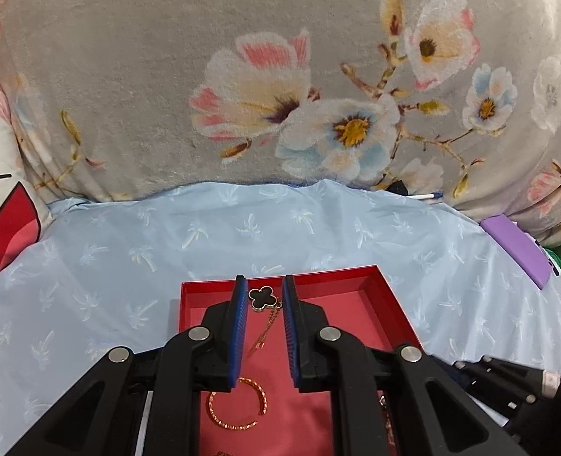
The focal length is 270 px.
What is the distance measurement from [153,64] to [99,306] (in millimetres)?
333

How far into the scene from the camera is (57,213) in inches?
14.88

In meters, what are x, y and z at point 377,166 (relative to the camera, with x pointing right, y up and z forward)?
(0.192, 0.118, 0.491)

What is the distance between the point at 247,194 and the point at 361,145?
222 millimetres

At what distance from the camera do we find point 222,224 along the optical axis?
1.332 feet

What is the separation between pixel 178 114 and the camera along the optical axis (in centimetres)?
35.3

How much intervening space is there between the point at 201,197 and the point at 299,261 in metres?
0.206

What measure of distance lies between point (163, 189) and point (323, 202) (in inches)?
11.47

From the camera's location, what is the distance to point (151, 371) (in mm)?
62

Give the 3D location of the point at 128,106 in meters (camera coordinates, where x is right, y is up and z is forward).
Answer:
(-0.227, 0.182, 0.321)

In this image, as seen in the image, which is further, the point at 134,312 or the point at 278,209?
the point at 278,209

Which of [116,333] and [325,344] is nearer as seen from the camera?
[325,344]

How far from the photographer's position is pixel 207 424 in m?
0.197

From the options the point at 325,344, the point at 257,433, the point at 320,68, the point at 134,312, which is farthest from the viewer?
the point at 320,68

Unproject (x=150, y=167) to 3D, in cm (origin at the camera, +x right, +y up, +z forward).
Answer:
(-22.5, 10.3, 41.4)

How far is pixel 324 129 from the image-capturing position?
0.412m

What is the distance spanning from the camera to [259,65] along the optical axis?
315mm

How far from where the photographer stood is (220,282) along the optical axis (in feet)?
0.939

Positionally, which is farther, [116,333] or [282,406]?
[116,333]

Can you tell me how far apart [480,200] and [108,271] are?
30.39 inches

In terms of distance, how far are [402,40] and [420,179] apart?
1.011 ft

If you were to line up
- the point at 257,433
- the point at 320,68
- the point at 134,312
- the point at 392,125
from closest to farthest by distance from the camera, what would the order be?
the point at 257,433 → the point at 134,312 → the point at 320,68 → the point at 392,125

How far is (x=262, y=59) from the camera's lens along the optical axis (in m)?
0.310
